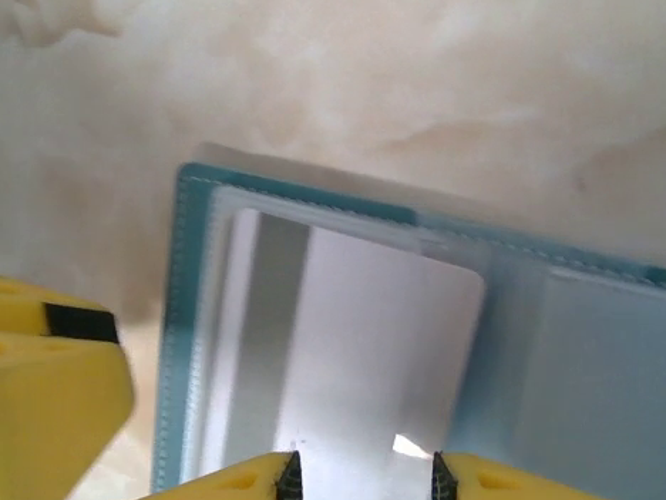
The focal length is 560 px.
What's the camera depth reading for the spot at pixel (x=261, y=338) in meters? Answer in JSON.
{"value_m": 0.125}

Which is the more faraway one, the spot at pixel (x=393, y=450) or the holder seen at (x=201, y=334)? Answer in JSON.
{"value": "holder seen at (x=201, y=334)"}

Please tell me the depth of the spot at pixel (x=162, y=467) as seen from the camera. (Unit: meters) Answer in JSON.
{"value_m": 0.152}

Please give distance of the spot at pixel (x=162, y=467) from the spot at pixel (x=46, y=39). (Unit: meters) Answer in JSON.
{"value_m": 0.122}

